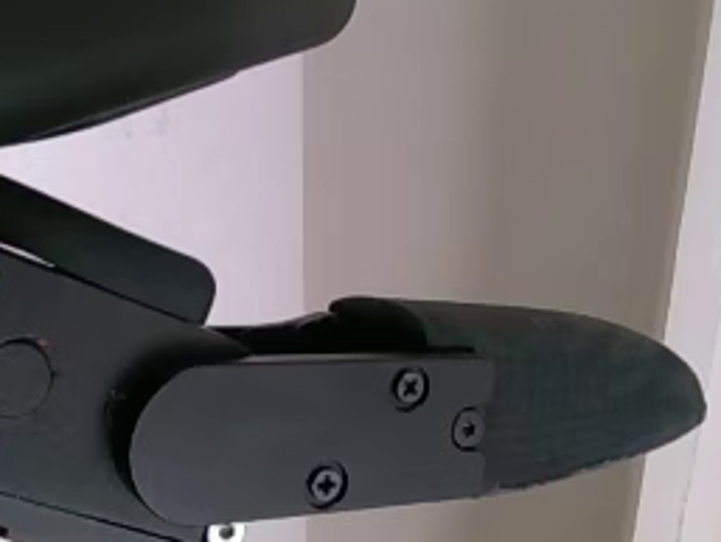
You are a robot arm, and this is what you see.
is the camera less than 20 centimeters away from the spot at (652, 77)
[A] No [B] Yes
[A] No
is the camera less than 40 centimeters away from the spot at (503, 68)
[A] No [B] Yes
[A] No
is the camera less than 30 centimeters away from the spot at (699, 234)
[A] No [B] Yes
[A] No
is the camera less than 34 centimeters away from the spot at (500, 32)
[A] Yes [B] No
[B] No
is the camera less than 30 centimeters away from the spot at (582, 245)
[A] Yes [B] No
[B] No
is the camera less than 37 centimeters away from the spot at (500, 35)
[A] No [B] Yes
[A] No
